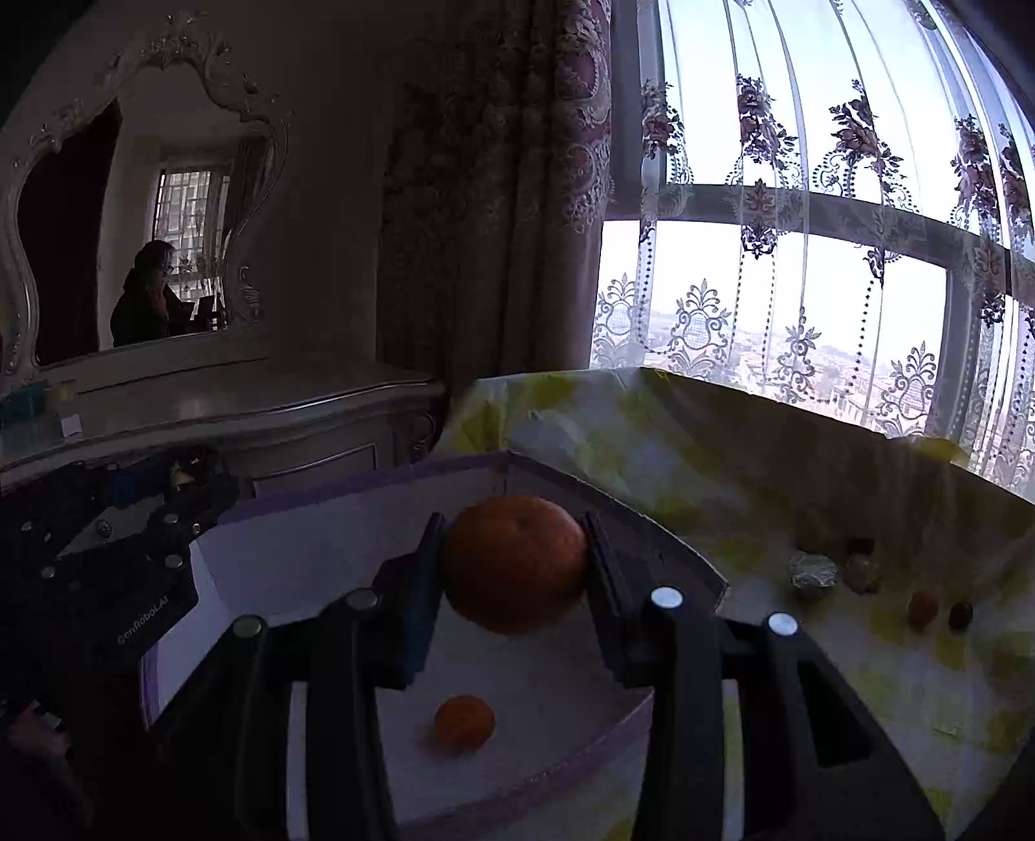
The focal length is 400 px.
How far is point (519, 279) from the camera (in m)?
0.560
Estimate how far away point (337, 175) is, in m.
0.759
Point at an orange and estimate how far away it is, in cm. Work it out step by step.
Location: (515, 561)
Edge pixels: (441, 562), (586, 568)
Size in the image = sqrt((586 - 441)**2 + (568 - 562)**2) = 145 px
Physical size ~ 3.7 cm
Depth = focal length * physical size / size in the image = 400 * 3.7 / 145 = 10.2 cm
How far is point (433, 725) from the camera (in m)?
0.214
